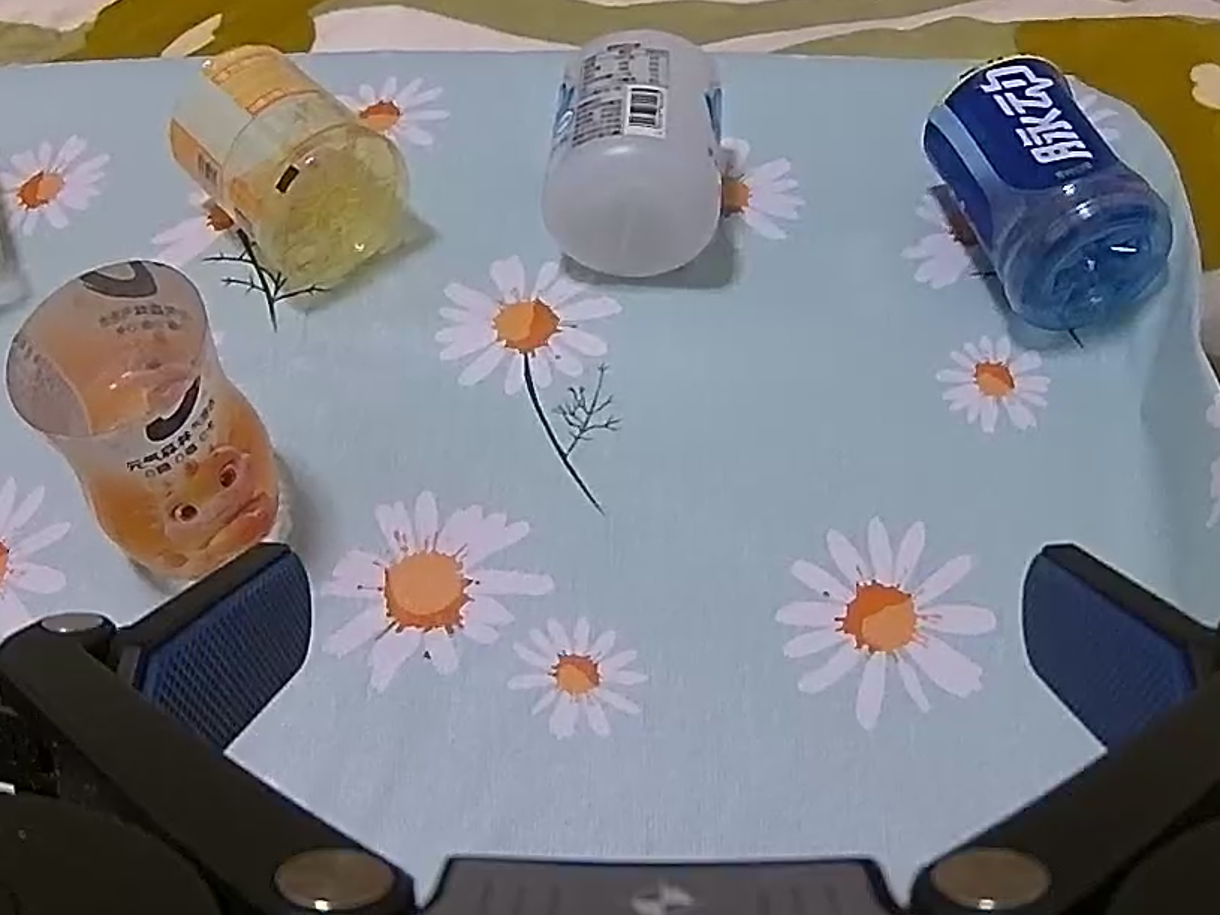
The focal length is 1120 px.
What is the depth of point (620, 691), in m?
0.30
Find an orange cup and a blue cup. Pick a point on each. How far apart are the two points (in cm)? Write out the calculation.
Orange cup: at (148, 405), depth ≈ 25.5 cm
Blue cup: at (1054, 195), depth ≈ 35.1 cm
Difference across the image ≈ 26.3 cm
Depth difference = 35.1 - 25.5 = 9.6 cm
Straight-line distance = √(difference across the image² + depth difference²) = √(26.3² + 9.6²) = 28.0 cm
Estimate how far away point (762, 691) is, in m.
0.30
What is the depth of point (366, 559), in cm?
32.0
